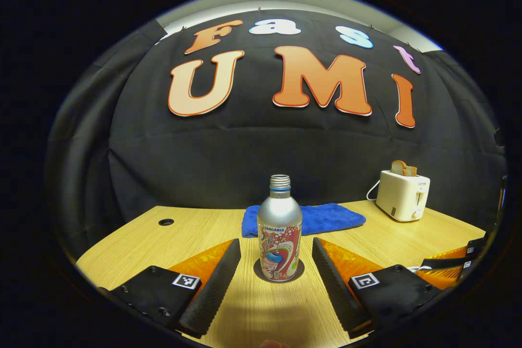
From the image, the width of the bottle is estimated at 0.052 m.
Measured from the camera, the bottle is 0.168 m away.
